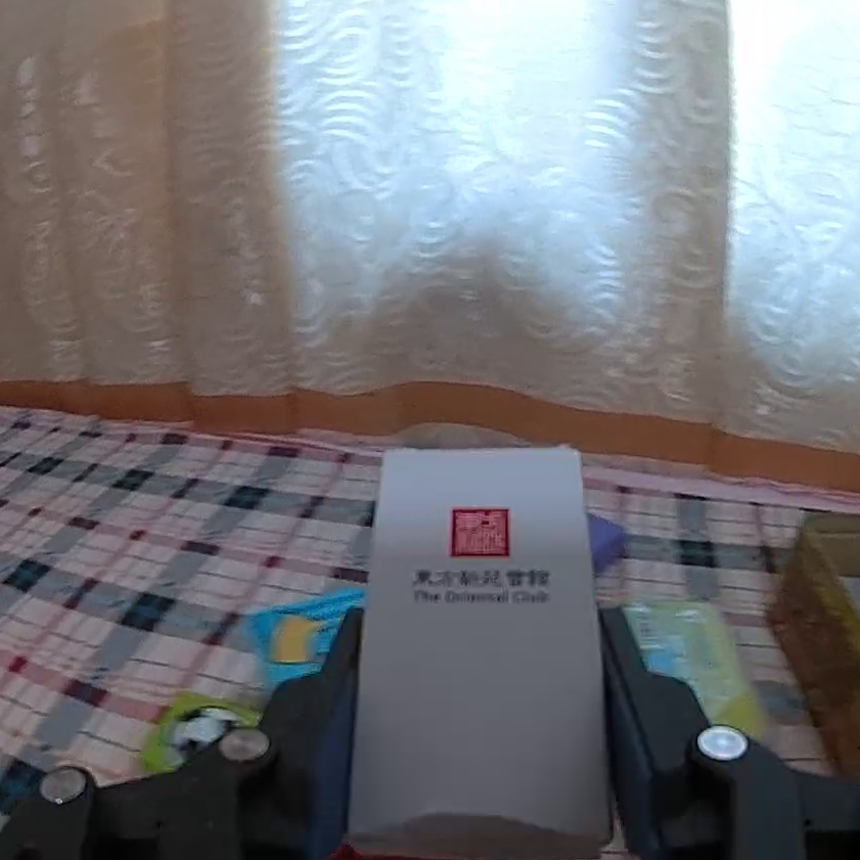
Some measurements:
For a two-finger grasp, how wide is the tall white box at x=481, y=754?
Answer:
3.9cm or so.
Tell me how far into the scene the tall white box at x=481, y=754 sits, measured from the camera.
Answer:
Looks like 8.9cm.
